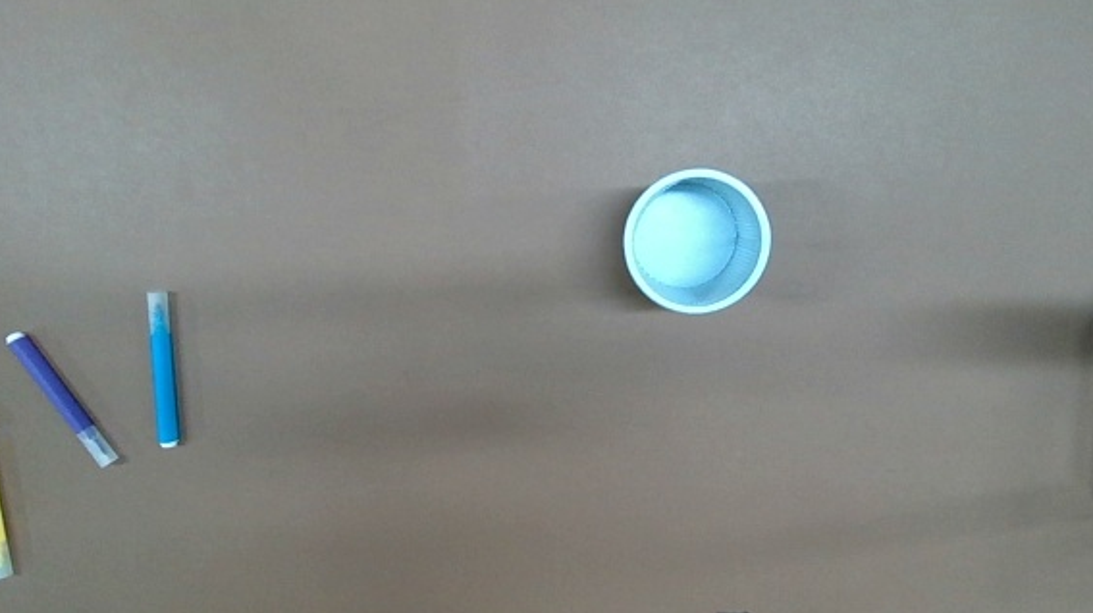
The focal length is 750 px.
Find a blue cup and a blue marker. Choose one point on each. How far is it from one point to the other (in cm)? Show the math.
Blue cup: pixel (698, 238), depth ≈ 55.3 cm
Blue marker: pixel (26, 349), depth ≈ 61.0 cm
Gap across the image ≈ 54.8 cm
Depth gap = 61.0 − 55.3 = 5.7 cm
Total distance = √(gap across the image² + depth gap²) = √(54.8² + 5.7²) = 55.1 cm
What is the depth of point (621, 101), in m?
0.539
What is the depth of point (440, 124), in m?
0.553
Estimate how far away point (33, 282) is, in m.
0.608
